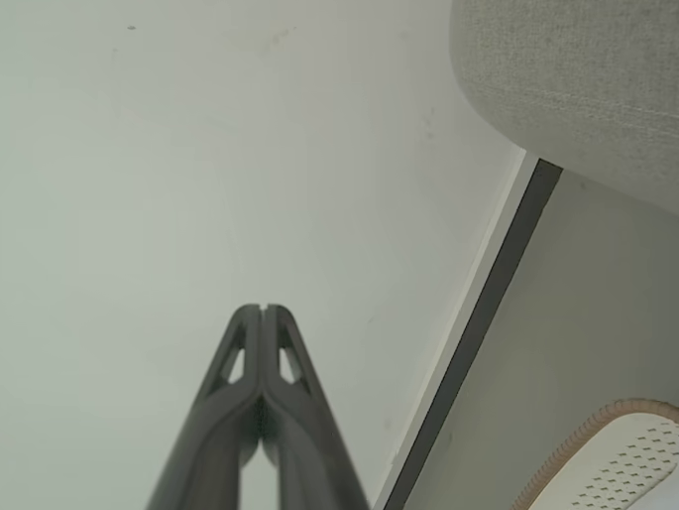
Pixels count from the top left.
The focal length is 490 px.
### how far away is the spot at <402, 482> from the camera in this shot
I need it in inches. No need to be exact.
37

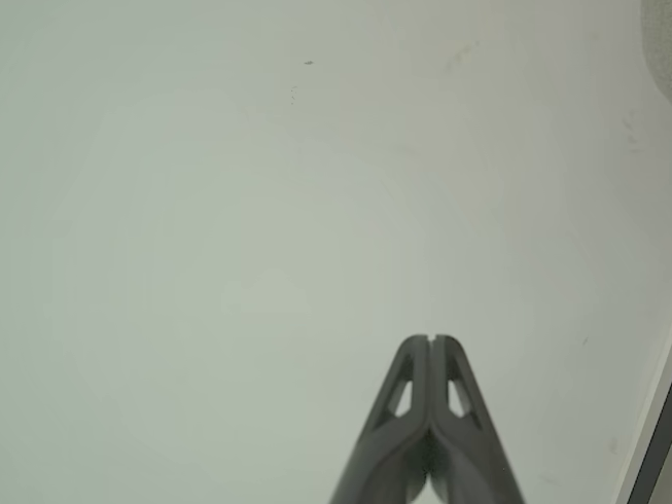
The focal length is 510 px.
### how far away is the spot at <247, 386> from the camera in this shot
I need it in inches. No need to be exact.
30

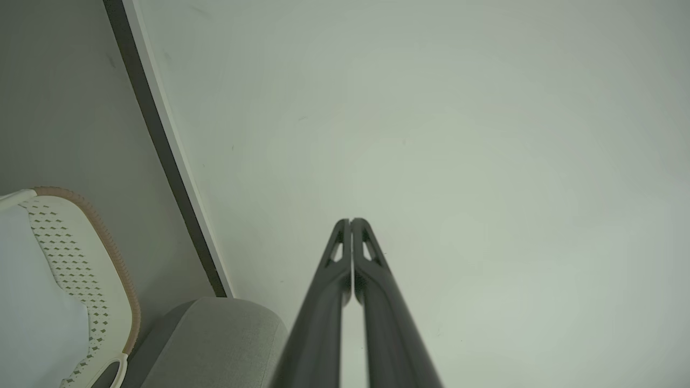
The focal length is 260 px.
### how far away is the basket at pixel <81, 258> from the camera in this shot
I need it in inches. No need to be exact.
15

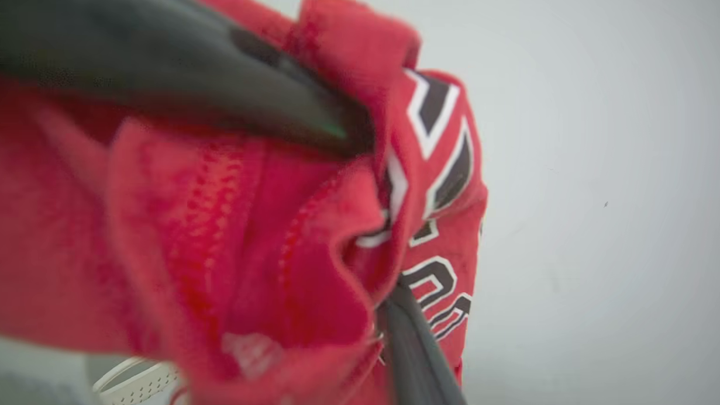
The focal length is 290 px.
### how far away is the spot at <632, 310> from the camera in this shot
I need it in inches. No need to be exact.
19

